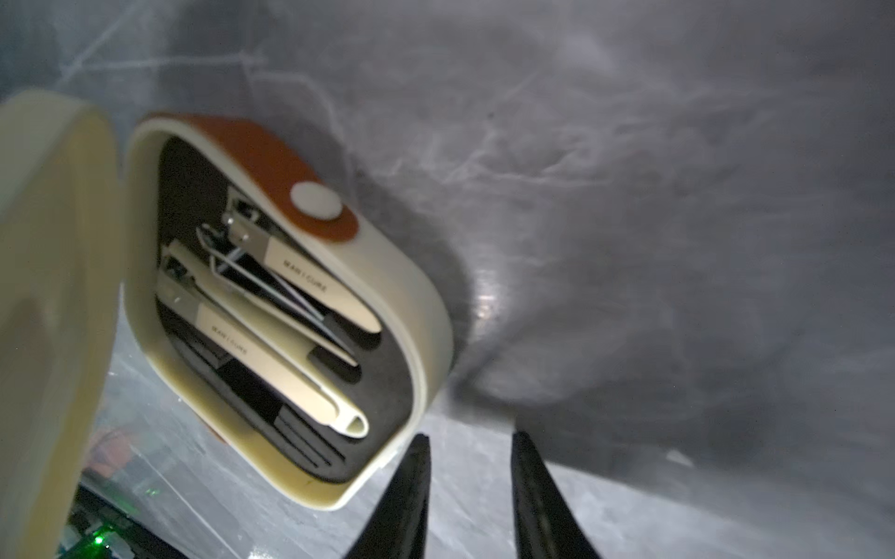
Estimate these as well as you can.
* **fingertip-to-cream case at pixel (219,224) distance:** 9 cm.
